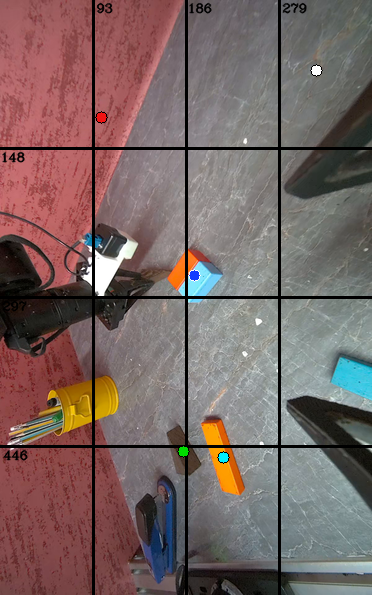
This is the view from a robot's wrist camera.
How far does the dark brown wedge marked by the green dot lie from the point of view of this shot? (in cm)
34 centimetres
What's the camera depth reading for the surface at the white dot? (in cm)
23 centimetres
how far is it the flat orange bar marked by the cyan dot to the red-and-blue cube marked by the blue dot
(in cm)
26 centimetres
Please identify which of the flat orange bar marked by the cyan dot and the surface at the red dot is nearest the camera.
the flat orange bar marked by the cyan dot
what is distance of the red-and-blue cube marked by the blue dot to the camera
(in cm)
30 centimetres
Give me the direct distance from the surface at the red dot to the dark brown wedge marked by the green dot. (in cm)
65 centimetres
